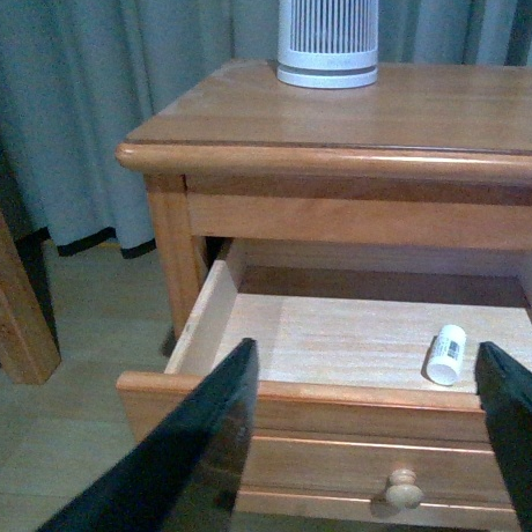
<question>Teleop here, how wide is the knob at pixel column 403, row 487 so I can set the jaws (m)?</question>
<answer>About 0.022 m, judging by the image.</answer>
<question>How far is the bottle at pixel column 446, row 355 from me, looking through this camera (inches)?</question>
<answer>That's 16.4 in.</answer>
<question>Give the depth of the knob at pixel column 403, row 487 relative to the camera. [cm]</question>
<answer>Somewhere near 30.4 cm.</answer>
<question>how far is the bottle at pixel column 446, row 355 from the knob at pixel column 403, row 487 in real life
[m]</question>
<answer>The distance is about 0.143 m.</answer>
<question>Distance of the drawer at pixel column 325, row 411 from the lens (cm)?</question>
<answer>Close to 28.5 cm.</answer>
